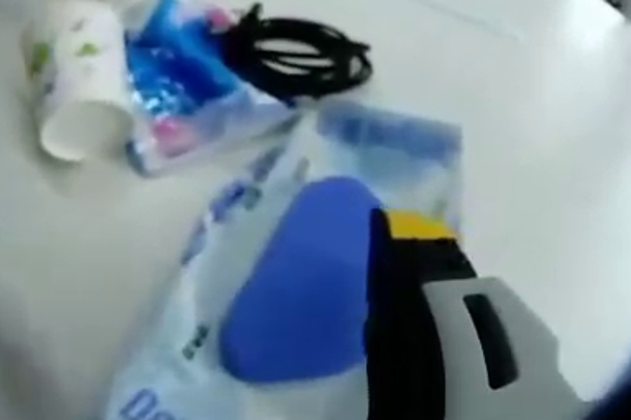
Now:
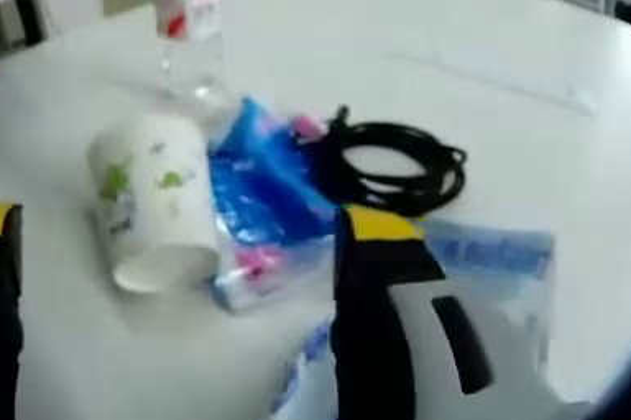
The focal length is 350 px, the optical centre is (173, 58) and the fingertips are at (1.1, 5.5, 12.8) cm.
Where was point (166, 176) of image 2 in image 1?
[84, 46]
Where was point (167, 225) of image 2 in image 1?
[82, 83]
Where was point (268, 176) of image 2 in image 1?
[182, 57]
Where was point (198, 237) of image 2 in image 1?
[110, 94]
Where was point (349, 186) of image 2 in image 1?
[257, 68]
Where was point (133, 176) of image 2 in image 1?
[56, 48]
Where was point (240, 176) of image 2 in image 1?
[157, 58]
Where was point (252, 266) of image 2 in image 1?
[164, 133]
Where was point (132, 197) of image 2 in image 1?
[54, 66]
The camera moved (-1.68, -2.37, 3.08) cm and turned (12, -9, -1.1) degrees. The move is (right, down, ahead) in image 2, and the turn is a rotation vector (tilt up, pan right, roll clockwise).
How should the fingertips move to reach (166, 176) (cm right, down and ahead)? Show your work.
Same point in image 1: (84, 46)
Lens distortion: too large to triangulate
Depth by eye ~ 16.0 cm
Right of the camera ~ -0.3 cm
Down from the camera ~ 5.7 cm
From the fingertips = (right, down, depth) - fingertips = (-0.3, 5.7, 16.0) - (1.1, 5.5, 12.8) = (-1.4, 0.2, 3.2) cm
Between the fingers? no
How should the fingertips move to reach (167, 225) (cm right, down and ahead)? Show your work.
Same point in image 1: (82, 83)
Lens distortion: too large to triangulate
Depth by eye ~ 13.9 cm
Right of the camera ~ -0.3 cm
Down from the camera ~ 7.2 cm
From the fingertips = (right, down, depth) - fingertips = (-0.3, 7.2, 13.9) - (1.1, 5.5, 12.8) = (-1.4, 1.7, 1.1) cm
Between the fingers? maybe
